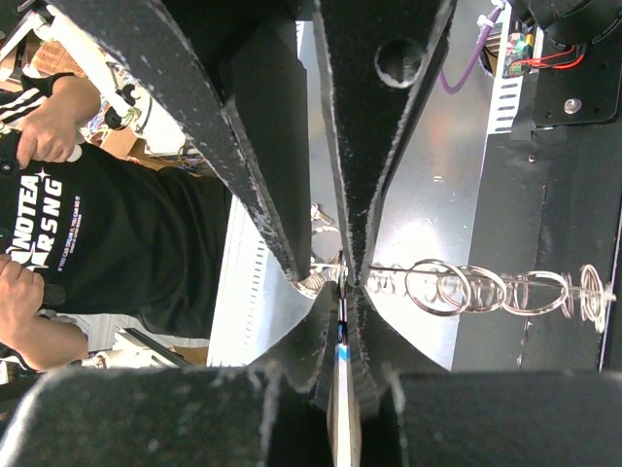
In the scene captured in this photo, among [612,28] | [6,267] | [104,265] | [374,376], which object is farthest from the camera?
[104,265]

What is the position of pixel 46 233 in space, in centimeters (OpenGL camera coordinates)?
(-50.3, -0.1, -84.3)

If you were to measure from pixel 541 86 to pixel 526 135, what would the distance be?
0.158ft

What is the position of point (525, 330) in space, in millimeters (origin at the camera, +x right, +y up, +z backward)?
(199, -90, -370)

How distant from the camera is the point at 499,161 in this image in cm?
40.6

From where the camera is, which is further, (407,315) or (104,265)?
(104,265)

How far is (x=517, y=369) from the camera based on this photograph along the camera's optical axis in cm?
37.1

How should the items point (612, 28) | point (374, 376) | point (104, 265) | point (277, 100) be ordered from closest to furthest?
point (374, 376)
point (277, 100)
point (612, 28)
point (104, 265)

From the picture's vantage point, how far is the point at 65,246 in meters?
0.86

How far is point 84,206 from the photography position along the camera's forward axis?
34.36 inches

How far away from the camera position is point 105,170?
0.92 metres

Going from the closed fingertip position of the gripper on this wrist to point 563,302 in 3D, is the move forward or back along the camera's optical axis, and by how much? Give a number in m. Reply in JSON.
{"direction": "forward", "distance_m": 0.193}

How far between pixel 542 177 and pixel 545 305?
0.387 feet

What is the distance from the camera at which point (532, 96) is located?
38.8 cm

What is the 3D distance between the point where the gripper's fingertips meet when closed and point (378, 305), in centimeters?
36.5

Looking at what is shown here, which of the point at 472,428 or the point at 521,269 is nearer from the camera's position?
the point at 472,428

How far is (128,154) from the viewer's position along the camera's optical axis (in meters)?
1.02

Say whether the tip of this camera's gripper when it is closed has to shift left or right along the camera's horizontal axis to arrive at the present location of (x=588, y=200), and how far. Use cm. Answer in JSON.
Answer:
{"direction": "right", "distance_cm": 23.0}

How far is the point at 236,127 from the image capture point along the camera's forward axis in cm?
8.6

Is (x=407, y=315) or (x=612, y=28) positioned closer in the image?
(x=612, y=28)

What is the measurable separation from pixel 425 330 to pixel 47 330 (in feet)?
2.51

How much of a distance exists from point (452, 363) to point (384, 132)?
1.301 feet

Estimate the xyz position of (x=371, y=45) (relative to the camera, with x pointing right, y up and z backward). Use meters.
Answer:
(0.009, 0.029, -0.064)

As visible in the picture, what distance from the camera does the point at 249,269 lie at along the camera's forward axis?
2.302ft

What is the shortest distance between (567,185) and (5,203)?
36.18 inches

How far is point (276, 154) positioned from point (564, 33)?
384 mm

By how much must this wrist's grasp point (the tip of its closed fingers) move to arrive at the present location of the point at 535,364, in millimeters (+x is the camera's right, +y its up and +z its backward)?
(192, -99, -212)
